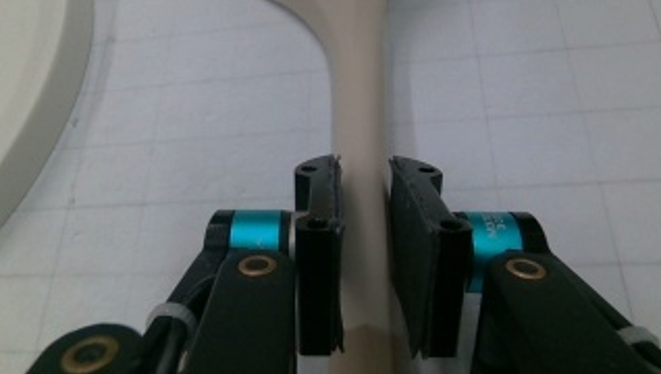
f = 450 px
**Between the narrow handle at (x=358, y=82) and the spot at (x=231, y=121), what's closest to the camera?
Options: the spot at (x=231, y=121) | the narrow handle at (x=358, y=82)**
the narrow handle at (x=358, y=82)

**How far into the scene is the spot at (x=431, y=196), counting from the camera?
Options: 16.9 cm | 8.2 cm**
8.2 cm

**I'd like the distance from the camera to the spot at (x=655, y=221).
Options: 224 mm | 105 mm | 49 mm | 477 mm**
105 mm

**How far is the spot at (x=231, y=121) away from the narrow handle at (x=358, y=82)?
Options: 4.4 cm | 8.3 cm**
4.4 cm

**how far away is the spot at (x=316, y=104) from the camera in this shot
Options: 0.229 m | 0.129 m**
0.129 m

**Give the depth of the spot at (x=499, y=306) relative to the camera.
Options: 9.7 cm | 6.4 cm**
6.4 cm

